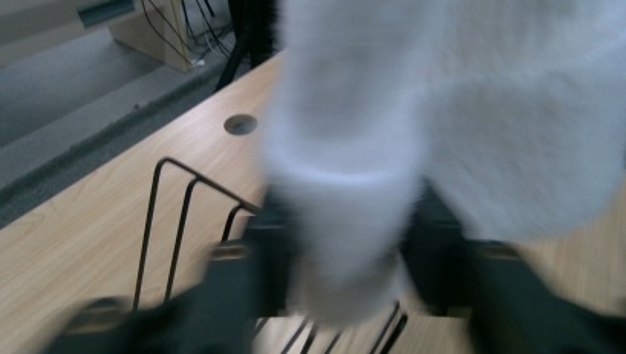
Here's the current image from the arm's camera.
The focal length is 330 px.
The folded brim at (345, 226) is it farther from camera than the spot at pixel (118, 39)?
Nope

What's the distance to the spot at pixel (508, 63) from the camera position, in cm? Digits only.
8.7

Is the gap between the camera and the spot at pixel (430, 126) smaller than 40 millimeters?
Nope

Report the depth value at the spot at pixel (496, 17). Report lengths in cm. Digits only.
8.5

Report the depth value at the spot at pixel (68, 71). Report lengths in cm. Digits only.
156.1

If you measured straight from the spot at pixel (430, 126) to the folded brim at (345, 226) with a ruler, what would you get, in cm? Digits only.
3.9

